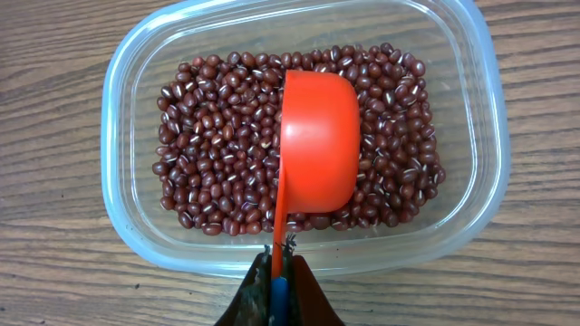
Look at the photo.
Depth to the surface at (541, 248), please. (Unit: centimeters) -> About 15.5 cm from the camera.
From the camera's point of view, is the surface at (379, 215) or the surface at (460, 67) farther away? -> the surface at (460, 67)
For this image, determine the depth of the surface at (517, 222). (Unit: centimeters) -> Depth: 15.9 cm.
